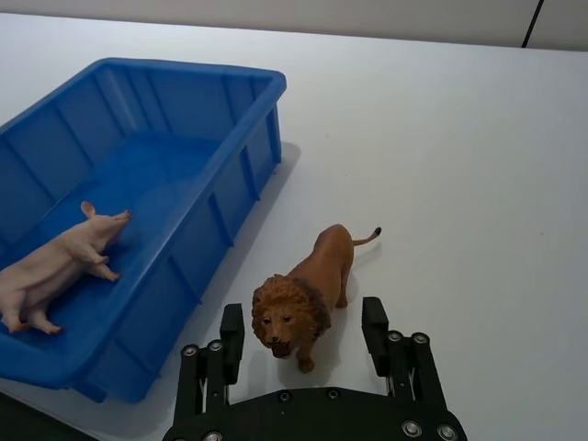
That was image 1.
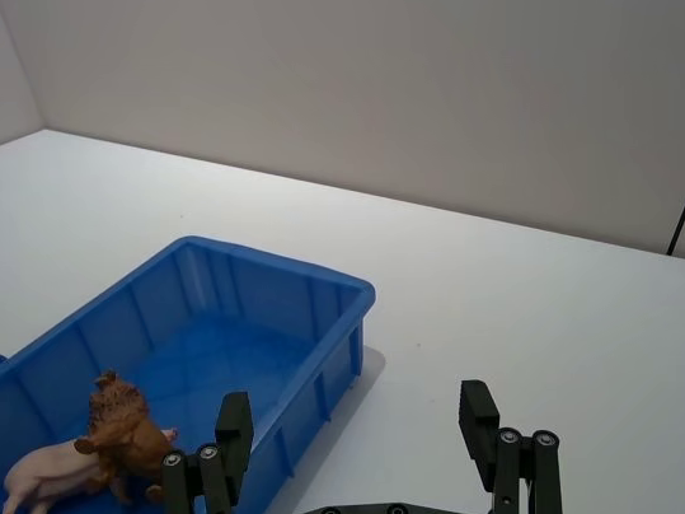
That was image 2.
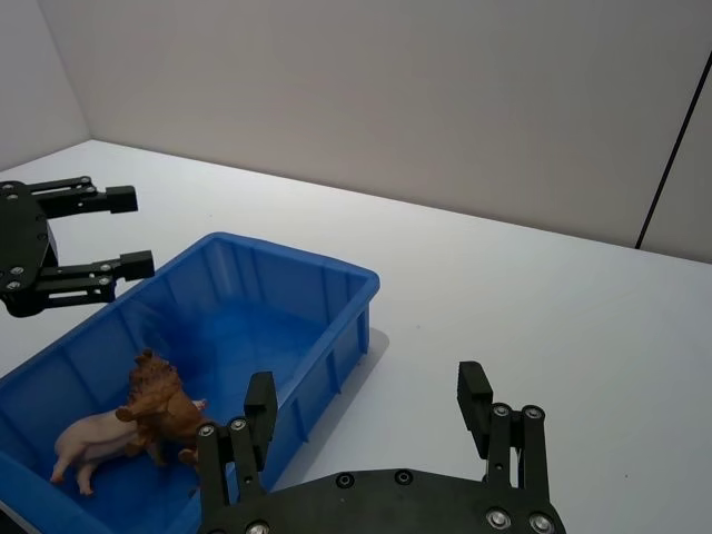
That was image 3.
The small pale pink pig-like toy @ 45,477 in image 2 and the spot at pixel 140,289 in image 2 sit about 14.1 cm from each other.
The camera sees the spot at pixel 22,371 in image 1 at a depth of 14.1 cm.
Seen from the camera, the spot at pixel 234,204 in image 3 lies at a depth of 60.4 cm.
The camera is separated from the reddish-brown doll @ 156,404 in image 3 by 27.7 cm.
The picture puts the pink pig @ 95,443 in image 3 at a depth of 28.0 cm.
